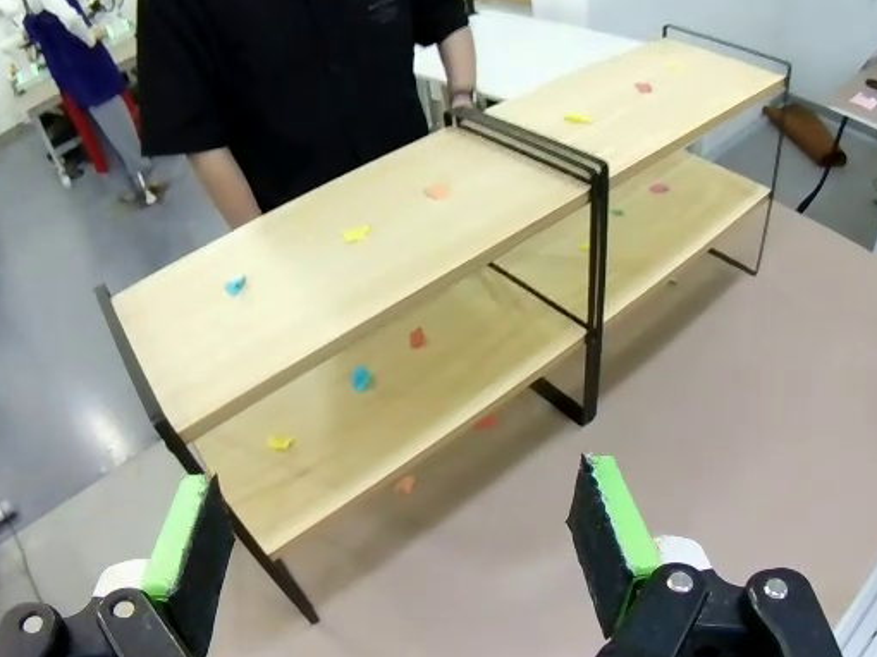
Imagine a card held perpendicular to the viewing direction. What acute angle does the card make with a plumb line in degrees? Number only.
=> 44
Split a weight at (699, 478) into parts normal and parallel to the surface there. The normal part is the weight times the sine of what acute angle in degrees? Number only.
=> 90
